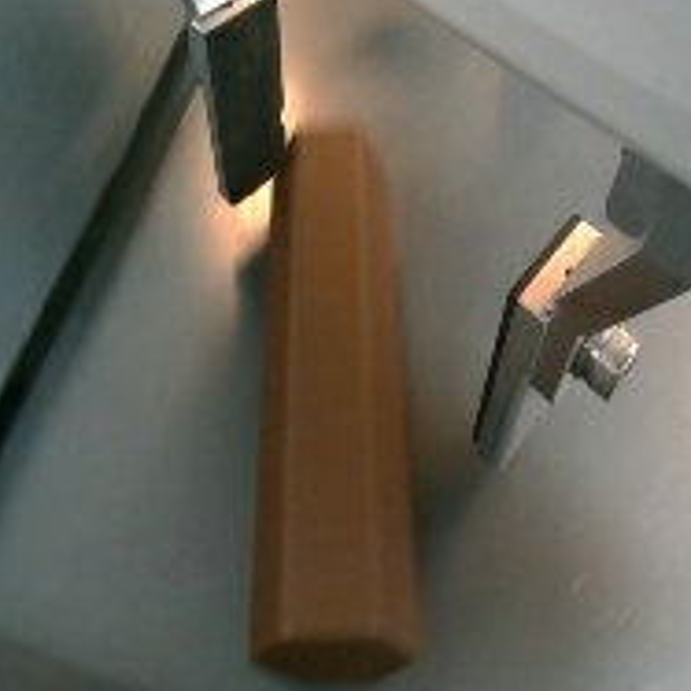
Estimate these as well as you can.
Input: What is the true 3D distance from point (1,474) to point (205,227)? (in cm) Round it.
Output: 8 centimeters
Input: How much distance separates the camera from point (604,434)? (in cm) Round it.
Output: 14 centimeters
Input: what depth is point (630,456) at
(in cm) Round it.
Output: 14 centimeters
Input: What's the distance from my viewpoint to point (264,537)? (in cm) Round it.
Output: 11 centimeters
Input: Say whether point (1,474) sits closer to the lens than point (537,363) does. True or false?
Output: false
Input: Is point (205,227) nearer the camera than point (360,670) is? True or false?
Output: false
